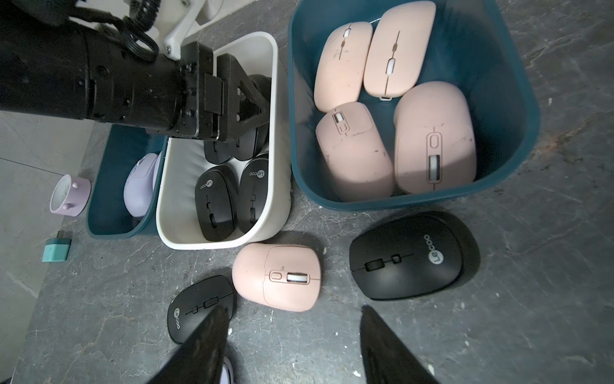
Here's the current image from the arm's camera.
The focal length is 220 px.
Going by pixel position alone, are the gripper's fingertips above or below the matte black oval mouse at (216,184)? below
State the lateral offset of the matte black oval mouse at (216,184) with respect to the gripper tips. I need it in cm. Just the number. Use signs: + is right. -10.3
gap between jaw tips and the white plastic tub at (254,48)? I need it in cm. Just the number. 29.1
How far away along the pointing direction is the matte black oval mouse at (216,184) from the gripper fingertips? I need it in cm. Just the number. 18.6
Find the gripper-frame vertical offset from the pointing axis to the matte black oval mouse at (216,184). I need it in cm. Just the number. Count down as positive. 2.7
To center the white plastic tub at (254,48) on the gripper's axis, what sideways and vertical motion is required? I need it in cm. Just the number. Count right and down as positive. [-5.5, -11.8]
